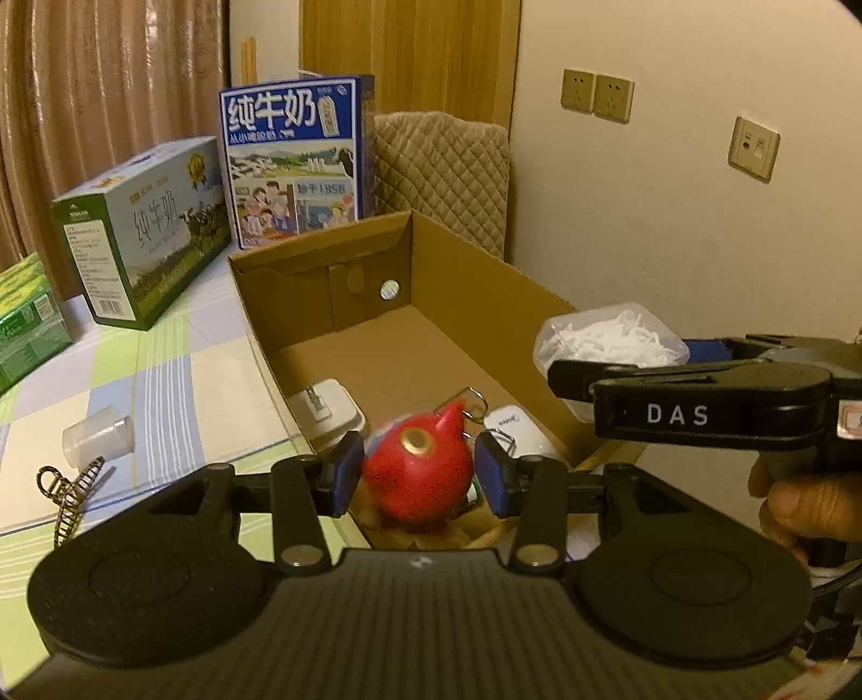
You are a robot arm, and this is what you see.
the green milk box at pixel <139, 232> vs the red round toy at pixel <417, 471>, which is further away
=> The green milk box
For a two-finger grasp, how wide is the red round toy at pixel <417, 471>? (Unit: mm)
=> 37 mm
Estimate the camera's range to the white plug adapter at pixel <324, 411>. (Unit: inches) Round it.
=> 13 in
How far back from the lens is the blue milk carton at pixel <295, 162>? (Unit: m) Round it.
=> 0.52 m
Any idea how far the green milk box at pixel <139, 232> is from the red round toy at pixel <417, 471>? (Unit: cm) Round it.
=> 48 cm
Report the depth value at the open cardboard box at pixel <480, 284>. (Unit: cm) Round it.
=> 37 cm
